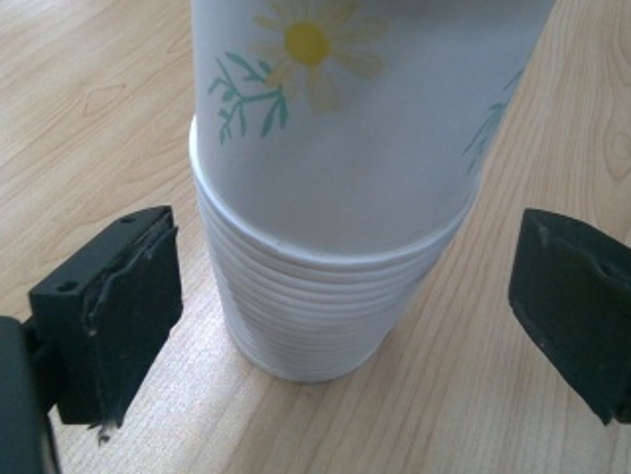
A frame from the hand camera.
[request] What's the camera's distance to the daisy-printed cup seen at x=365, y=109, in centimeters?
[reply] It's 7 cm away.
